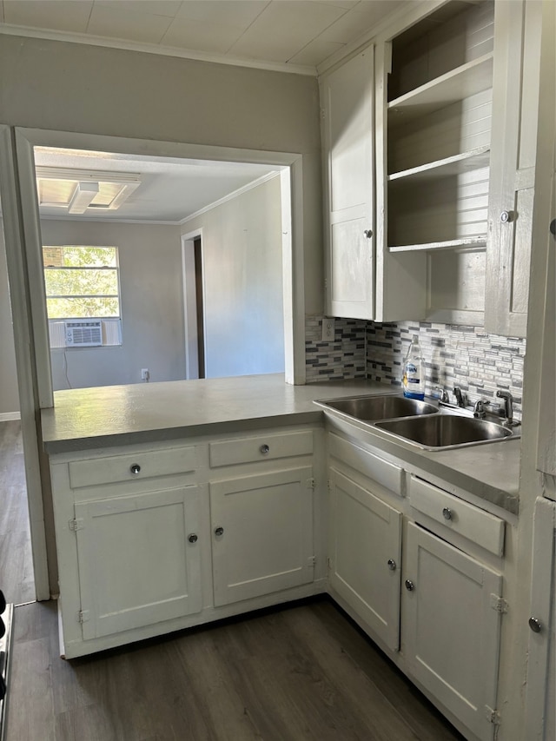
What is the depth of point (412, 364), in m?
2.461
